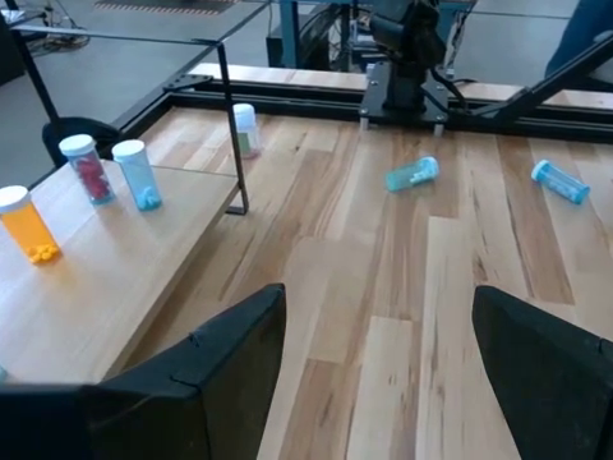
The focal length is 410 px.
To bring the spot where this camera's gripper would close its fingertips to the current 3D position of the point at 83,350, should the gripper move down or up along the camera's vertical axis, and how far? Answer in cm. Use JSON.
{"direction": "down", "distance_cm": 5.9}

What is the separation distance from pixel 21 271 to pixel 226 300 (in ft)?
0.52

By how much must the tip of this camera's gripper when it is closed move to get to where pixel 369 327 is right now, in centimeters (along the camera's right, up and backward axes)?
(3.1, -6.1, -23.0)

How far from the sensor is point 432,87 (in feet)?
1.92

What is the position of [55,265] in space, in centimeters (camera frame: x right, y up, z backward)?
(-19.9, -2.8, -35.1)

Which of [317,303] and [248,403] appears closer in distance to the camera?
[248,403]

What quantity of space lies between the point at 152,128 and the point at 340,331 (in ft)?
1.46

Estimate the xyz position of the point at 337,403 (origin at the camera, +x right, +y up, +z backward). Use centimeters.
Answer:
(2.3, -12.3, -29.1)

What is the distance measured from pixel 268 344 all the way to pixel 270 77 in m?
0.71

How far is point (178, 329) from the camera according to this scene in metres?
0.35

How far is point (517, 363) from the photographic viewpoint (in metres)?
0.08

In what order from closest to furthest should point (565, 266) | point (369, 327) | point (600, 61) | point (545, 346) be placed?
point (545, 346) < point (369, 327) < point (565, 266) < point (600, 61)

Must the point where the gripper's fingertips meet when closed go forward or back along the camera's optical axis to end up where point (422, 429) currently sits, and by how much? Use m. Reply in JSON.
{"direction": "forward", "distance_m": 0.163}

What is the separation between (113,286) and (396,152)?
37.3 centimetres

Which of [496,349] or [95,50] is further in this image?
[95,50]

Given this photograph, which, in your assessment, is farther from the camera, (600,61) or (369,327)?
(600,61)

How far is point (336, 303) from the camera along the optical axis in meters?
0.36

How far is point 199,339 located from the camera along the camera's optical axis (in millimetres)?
75

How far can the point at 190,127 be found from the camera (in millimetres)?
623

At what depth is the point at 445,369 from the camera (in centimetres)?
30.2

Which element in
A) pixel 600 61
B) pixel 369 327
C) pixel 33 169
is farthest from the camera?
pixel 33 169

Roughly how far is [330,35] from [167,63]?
1367 millimetres

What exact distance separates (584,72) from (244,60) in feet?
9.30

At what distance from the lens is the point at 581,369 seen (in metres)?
0.06

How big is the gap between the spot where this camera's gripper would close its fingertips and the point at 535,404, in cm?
4.2

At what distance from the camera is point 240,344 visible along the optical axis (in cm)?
7.3

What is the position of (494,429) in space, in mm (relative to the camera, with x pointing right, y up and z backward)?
(127, -136, -266)
